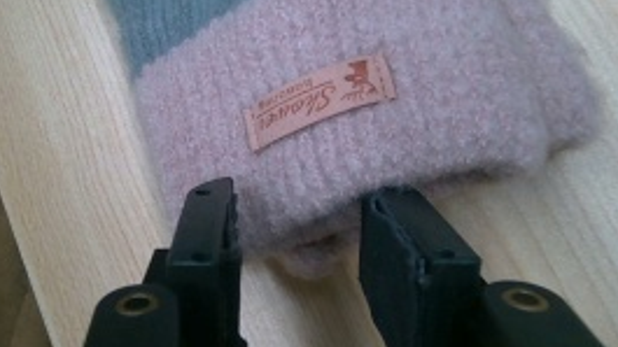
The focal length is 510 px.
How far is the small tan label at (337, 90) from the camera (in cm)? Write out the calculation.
Real span ≈ 3.4 cm
Edge pixels: (247, 126), (388, 71)
Apparent span = √((388 - 247)² + (126 - 71)²) = 151 px
Depth = focal length × real span / apparent span = 510 × 3.4 / 151 = 11.5 cm
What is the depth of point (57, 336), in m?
0.143
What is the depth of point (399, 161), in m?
0.093
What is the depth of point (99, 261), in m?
0.144
